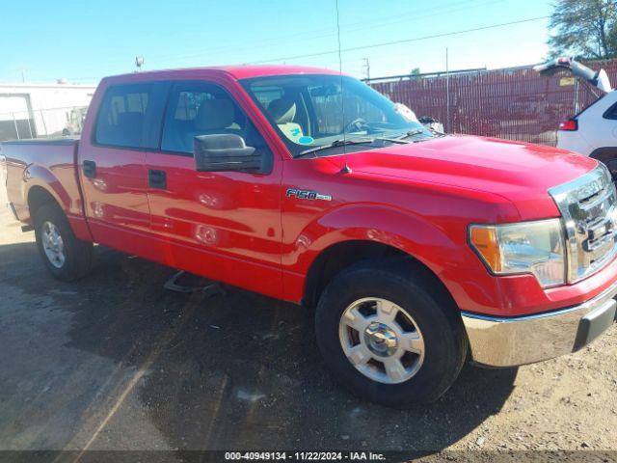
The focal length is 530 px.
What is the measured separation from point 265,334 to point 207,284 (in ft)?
3.75

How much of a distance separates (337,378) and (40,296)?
11.1ft

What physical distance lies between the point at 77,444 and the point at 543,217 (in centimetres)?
267

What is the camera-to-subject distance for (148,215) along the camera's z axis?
13.5 ft

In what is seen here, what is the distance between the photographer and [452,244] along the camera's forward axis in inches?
101

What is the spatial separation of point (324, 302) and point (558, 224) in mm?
1318

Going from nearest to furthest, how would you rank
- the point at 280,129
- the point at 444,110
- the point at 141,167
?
the point at 280,129, the point at 141,167, the point at 444,110

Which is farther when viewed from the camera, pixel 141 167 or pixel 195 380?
pixel 141 167

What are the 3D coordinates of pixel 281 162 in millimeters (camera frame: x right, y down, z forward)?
(-160, -415, 3203)

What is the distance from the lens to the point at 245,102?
11.5 ft

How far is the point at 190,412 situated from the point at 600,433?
2.22 meters

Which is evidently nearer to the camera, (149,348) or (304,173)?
(304,173)

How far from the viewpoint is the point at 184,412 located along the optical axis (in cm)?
310

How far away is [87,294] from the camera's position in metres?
5.09

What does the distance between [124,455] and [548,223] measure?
7.93 feet

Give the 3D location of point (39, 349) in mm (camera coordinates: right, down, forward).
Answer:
(-2029, 889, 4004)

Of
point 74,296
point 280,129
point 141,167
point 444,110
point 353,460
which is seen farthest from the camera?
point 444,110

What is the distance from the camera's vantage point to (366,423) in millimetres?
2912

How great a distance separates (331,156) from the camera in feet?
10.4

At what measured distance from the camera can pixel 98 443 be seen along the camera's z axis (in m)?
2.87

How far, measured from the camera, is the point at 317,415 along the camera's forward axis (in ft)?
9.90

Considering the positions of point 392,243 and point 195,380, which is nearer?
point 392,243

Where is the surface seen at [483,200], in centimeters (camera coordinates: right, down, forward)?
(82, -15, 250)
